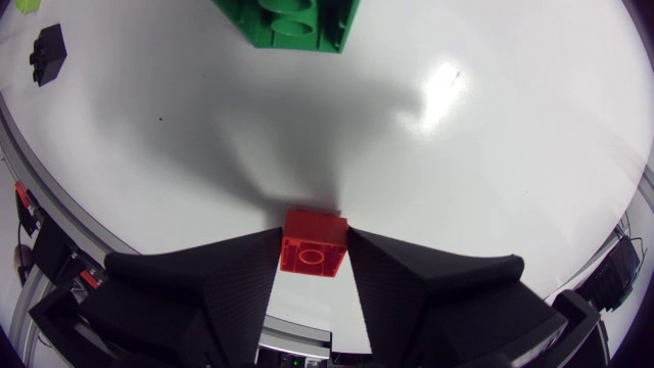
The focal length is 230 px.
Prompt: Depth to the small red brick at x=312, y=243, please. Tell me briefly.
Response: From the viewpoint of this photo, the small red brick at x=312, y=243 is 11.7 cm away.

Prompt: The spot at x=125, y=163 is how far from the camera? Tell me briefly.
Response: Seen from the camera, the spot at x=125, y=163 lies at a depth of 11.3 cm.

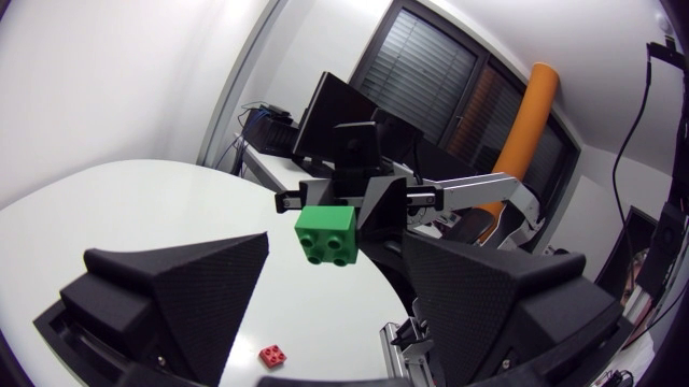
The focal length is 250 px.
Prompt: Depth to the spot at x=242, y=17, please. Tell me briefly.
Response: From the viewpoint of this photo, the spot at x=242, y=17 is 90.8 cm away.

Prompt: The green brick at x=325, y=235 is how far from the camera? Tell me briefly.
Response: Seen from the camera, the green brick at x=325, y=235 lies at a depth of 13.0 cm.

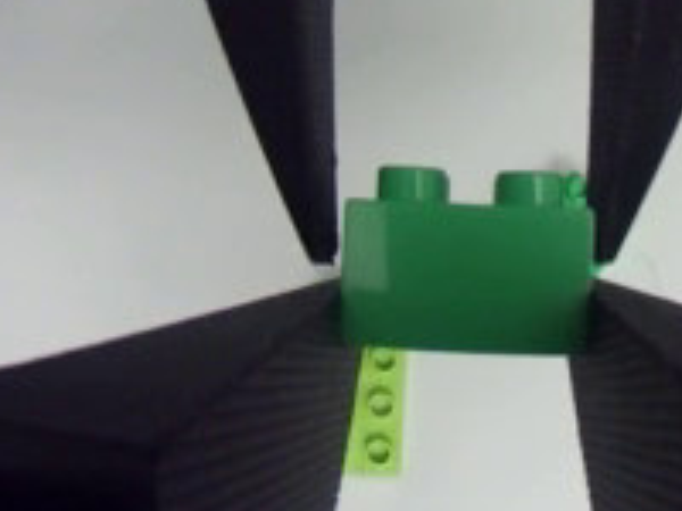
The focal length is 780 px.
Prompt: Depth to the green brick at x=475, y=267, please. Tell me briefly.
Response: From the viewpoint of this photo, the green brick at x=475, y=267 is 9.6 cm away.

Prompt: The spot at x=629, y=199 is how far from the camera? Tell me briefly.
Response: Seen from the camera, the spot at x=629, y=199 lies at a depth of 10.0 cm.

